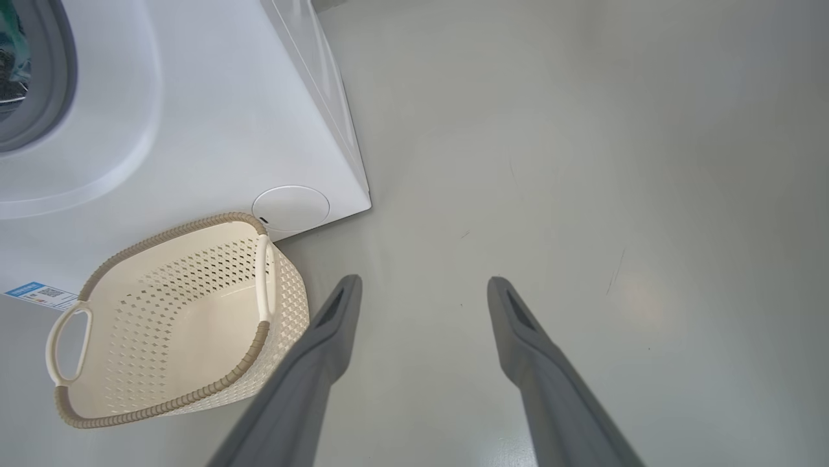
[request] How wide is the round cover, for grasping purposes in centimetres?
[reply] Approximately 10.5 cm
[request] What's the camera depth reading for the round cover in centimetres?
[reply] Approximately 45.6 cm
